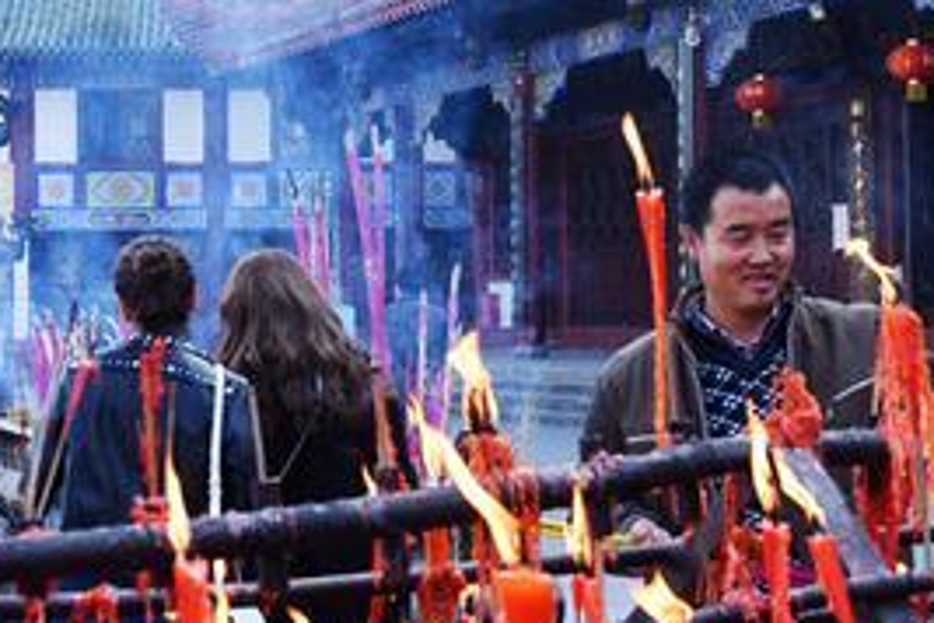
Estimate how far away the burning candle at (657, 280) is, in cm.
178.6
